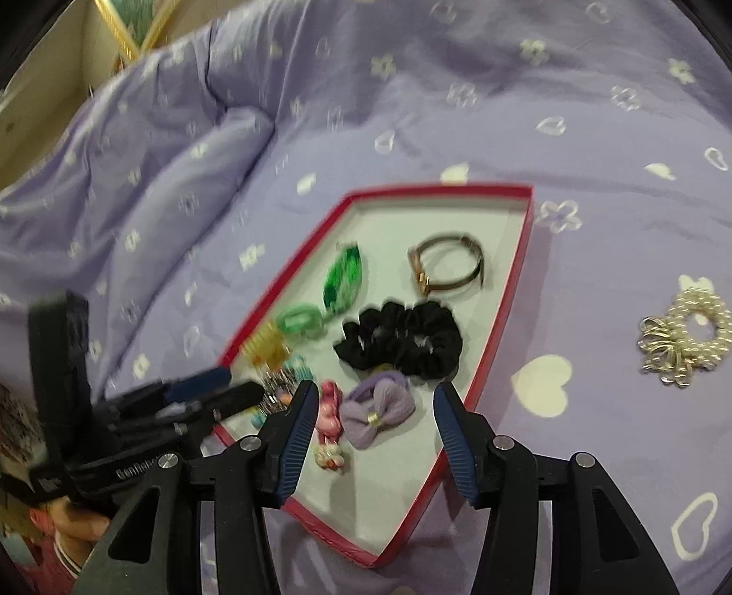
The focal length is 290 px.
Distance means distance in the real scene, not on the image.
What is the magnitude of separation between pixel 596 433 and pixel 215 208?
684mm

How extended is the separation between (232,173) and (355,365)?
22.62 inches

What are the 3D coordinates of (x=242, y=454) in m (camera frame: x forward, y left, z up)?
(0.070, 0.036, -0.044)

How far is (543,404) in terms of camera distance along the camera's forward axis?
12.9 cm

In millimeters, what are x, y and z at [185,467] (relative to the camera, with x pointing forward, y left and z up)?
(62, 53, -48)

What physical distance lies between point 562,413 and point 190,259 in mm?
617

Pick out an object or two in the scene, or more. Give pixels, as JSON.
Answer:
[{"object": "purple bow hair tie", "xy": [379, 411]}, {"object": "pearl scrunchie", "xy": [685, 338]}]

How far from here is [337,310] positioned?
246 millimetres

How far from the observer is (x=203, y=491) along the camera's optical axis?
0.059 meters

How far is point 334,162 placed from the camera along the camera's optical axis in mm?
441

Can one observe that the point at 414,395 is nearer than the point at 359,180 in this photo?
Yes

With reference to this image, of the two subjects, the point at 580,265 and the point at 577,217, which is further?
the point at 577,217

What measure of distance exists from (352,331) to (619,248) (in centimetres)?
21.8

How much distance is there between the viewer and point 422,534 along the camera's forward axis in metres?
0.109

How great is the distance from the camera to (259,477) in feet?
0.211

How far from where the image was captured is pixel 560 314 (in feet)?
0.520

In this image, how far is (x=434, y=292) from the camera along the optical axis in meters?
0.214

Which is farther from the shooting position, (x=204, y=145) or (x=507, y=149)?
(x=204, y=145)
